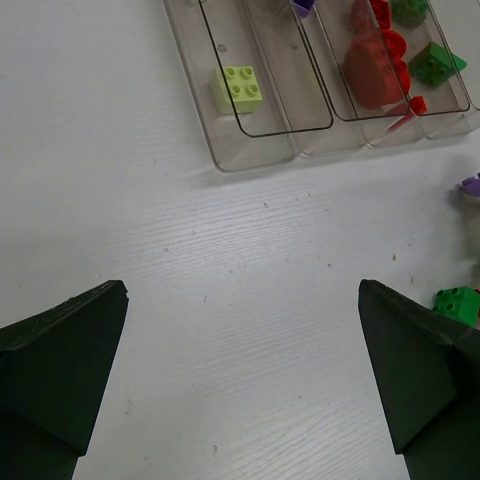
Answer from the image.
Within the camera frame, is the green lego seen at x=244, y=89 situated up or down from the green brick seen at x=459, y=304? -> up
Hey, if someone wanted to slide the green brick seen at x=459, y=304 so it lines up with the gripper, would they push it right or left in the photo? -> left
In image coordinates, is the green lego seen at x=244, y=89 located right or left of the green brick seen at x=459, y=304? -> left
